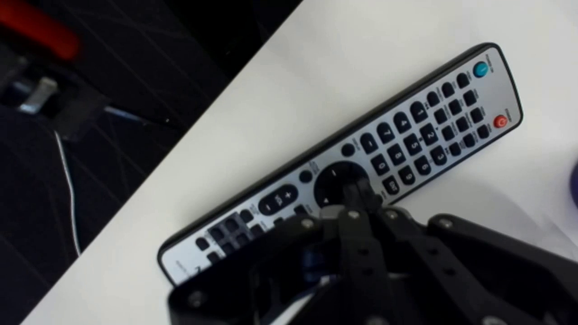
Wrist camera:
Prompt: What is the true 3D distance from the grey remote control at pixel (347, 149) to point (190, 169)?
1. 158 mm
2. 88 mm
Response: 2.

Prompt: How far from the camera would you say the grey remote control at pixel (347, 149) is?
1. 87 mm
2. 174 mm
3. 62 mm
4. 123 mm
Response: 2.

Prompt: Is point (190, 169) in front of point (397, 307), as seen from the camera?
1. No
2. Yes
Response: 1.

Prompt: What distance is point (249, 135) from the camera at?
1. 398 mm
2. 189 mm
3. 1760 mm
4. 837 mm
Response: 2.

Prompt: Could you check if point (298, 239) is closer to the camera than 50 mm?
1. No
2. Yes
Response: 1.

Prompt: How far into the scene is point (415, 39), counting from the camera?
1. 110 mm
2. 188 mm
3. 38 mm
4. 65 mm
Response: 2.

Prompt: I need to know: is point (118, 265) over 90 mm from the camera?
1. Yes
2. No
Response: 1.

